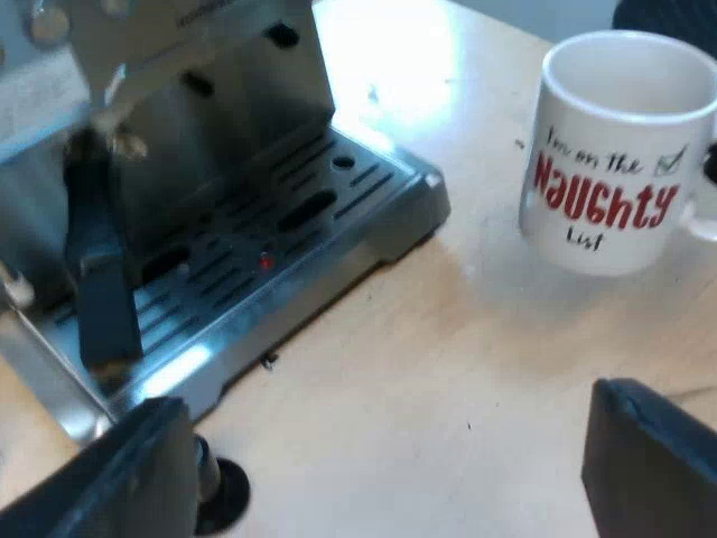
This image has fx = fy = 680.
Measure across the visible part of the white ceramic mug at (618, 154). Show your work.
Physical size ≈ 12.3 cm
Edges: (597, 275), (640, 32)
Size in the image = sqrt((640 - 597)^2 + (275 - 32)^2) = 247 px
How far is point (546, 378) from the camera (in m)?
0.47
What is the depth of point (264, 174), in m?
0.53
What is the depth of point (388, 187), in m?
0.51
